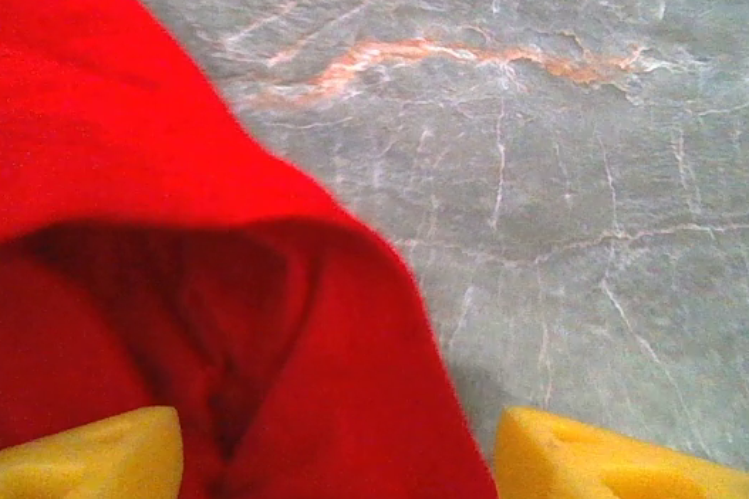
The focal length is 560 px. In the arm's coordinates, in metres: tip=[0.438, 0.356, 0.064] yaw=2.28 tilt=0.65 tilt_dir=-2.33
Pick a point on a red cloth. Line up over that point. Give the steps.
Red cloth: at (95, 253)
Spot straight below the gripper: (349, 411)
Gap right in the image ≈ -0.061 m
Gap up in the image ≈ 0.035 m
Image right, in the arm's axes = (cos(yaw), sin(yaw)) = (cos(2.28), sin(2.28)) = (-0.651, 0.759)
Image up, in the arm's axes = (-sin(yaw), cos(yaw)) = (-0.759, -0.651)
Move = gap right * image right + gap up * image up = -0.061 * (-0.651, 0.759) + 0.035 * (-0.759, -0.651) = (0.013, -0.069) m
Target = tip + move = (0.438, 0.356) + (0.013, -0.069) = (0.451, 0.287) m
Distance to move = sqrt(0.013^2 + (-0.069)^2) = 0.070 m
Lined up before moving (within 0.02 m)? 0.070 >= 0.02, so no
